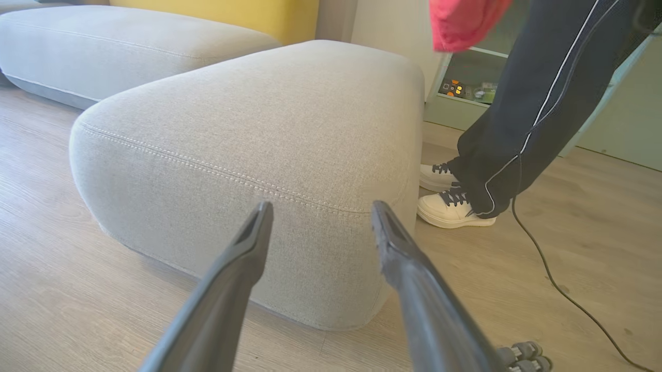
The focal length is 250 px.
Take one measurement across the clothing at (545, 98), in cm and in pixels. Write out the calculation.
Physical span ≈ 20.2 cm
Edge pixels: (504, 69), (581, 124)
Apparent span = √((581 − 504)² + (124 − 69)²) = 95 px
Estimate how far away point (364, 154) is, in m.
0.359
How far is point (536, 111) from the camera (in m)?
0.555
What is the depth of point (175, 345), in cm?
5.9
